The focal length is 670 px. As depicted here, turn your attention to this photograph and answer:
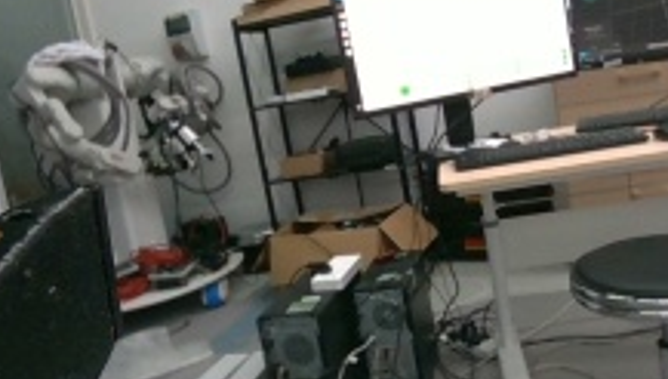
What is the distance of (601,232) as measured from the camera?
1845 millimetres

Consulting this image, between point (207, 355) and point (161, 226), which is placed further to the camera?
point (161, 226)

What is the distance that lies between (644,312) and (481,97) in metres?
0.863

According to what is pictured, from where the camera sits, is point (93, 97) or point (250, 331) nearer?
point (250, 331)

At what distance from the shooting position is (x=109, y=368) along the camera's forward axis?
2.563 meters

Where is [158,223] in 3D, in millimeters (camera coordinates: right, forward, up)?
(-840, 3262, -161)

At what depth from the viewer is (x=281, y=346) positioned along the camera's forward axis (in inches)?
66.78

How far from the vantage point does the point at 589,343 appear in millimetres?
2080

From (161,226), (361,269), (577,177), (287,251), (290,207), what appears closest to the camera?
(577,177)

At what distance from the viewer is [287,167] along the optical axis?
3359 mm

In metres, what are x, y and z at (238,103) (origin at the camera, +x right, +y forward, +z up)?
(-0.515, 3.656, 0.471)

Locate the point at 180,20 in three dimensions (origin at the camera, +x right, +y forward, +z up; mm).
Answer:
(-831, 3637, 920)

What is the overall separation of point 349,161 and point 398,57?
1.524m

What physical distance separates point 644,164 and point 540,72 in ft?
1.617

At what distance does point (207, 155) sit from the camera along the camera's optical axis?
3277 mm

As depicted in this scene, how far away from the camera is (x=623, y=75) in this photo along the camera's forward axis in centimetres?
237.2

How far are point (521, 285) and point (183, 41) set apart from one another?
7.223ft

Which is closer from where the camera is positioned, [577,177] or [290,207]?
[577,177]

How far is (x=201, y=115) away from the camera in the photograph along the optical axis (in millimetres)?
3398

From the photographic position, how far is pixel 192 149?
320.9 centimetres

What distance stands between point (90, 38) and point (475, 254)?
2.502m

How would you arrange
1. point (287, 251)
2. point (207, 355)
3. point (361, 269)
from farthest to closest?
point (287, 251)
point (207, 355)
point (361, 269)

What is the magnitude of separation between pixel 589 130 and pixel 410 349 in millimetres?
755
